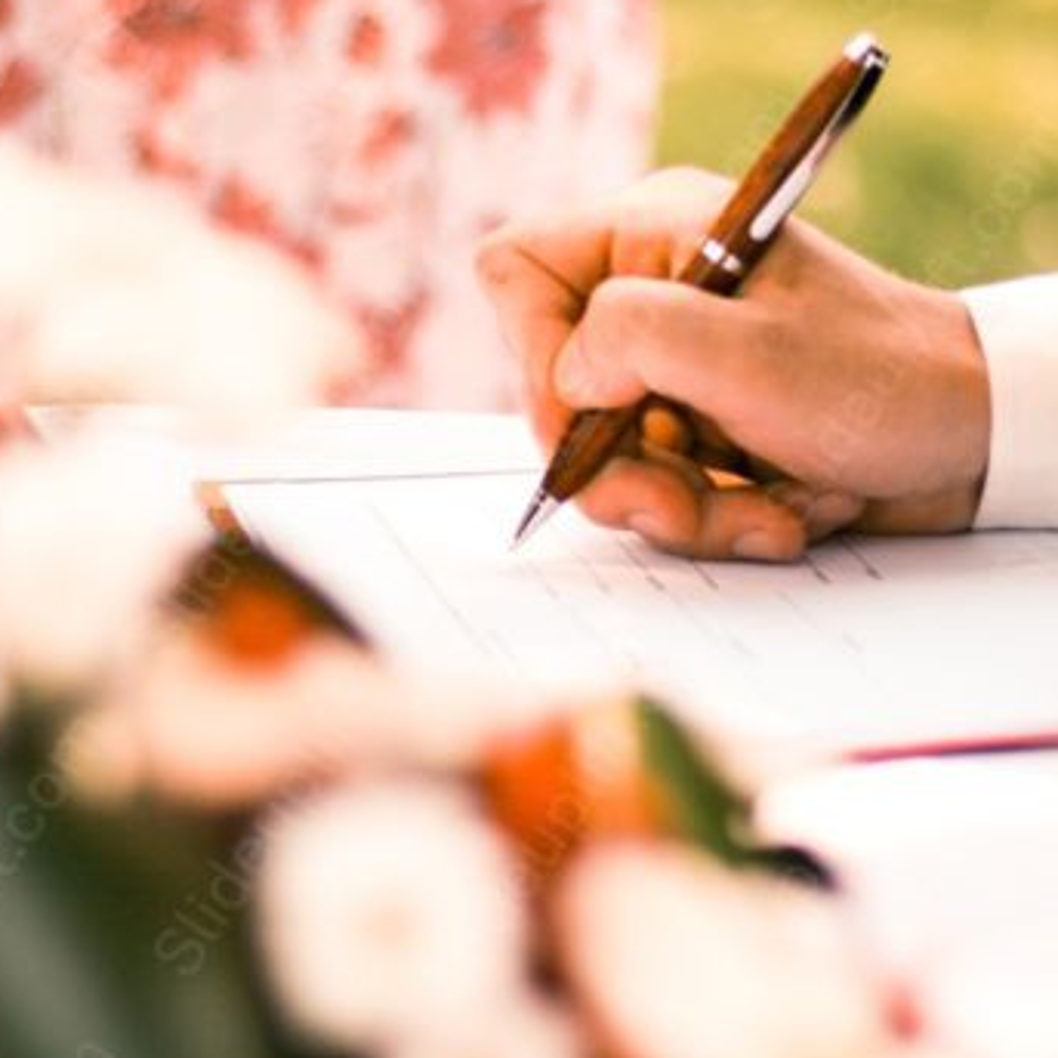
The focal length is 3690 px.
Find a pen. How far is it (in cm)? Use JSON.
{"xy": [723, 257], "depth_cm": 81.3}
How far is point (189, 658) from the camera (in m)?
0.760
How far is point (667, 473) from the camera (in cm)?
80.5
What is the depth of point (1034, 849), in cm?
64.6
